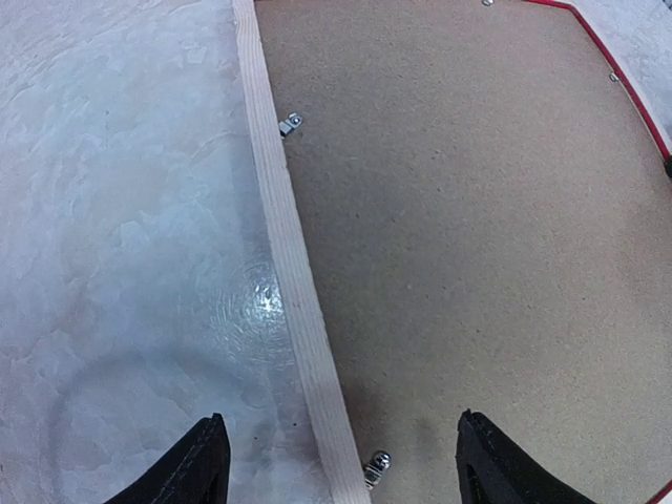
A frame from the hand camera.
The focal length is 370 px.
Question: Along the gripper's forward direction, how far do the fingertips have left to the board at (473, 210)? Answer in cm.
Answer: 11.6

Question: Relative to the hand, does the board at (473, 210) fall on the left or right?
Answer: right

Question: What is the vertical displacement of the board at (473, 210) from the gripper axis in the gripper frame? Answer in cm. Count up as positive.
Answer: 2.4

